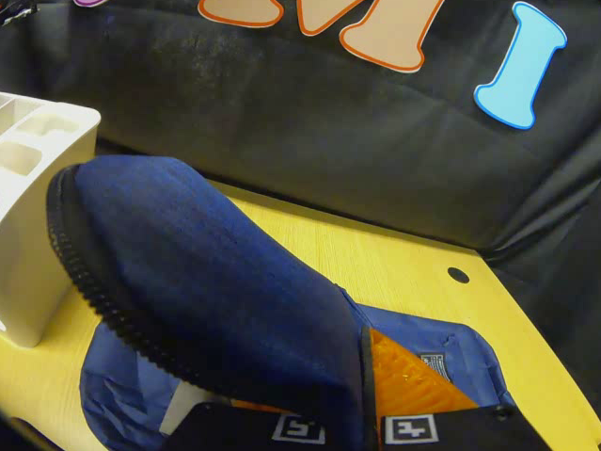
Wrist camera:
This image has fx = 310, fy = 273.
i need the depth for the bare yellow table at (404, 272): 0.498 m, roughly.
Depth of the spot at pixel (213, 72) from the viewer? Depth: 0.384 m.
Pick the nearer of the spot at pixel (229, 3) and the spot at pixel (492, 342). The spot at pixel (229, 3) sits closer.
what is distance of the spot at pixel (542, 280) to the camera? Depth: 0.689 m.
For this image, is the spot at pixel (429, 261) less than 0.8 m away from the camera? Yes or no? yes
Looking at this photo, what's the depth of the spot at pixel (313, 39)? 0.351 m from the camera.
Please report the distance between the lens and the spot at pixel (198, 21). 0.322 m, roughly.
